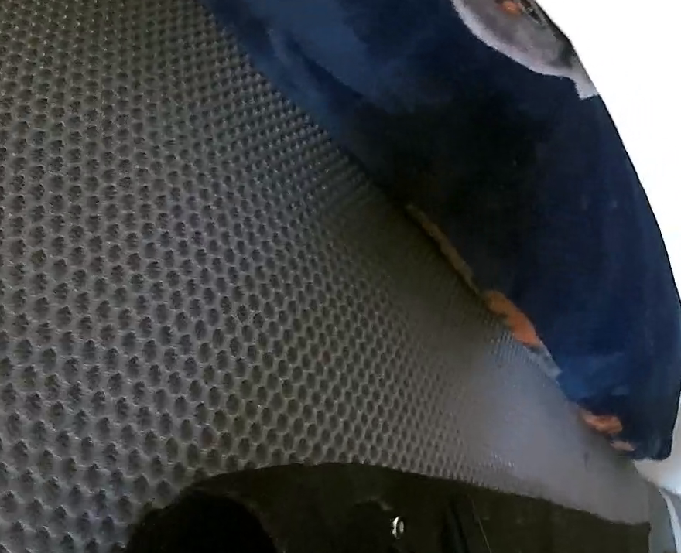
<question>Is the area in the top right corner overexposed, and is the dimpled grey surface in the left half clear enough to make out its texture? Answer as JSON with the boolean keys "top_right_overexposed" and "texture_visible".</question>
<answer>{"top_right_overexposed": true, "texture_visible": true}</answer>
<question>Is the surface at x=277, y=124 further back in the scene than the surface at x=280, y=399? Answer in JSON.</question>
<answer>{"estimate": true}</answer>
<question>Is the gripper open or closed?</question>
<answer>Can't tell from this view</answer>
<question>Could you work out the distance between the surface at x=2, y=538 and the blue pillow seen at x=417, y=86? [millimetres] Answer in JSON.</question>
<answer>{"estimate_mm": 167}</answer>
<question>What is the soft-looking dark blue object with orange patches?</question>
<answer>It looks like a pillow or cushion with a printed pattern.</answer>
